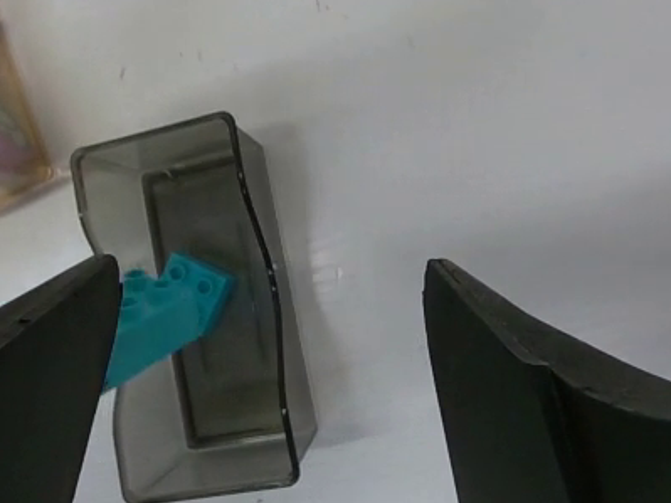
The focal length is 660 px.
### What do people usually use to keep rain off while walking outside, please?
An umbrella or a raincoat.

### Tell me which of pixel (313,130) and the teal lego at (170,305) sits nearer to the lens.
The teal lego at (170,305).

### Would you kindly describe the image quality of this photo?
The photo is somewhat soft and low in resolution, though the main objects are still easy to make out.

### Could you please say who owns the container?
I can't tell from the photo.

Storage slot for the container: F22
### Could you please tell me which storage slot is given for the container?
The storage slot given for the container is F22.

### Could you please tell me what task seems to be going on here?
A gripper seems to be placing a block into a container or picking it up from there.

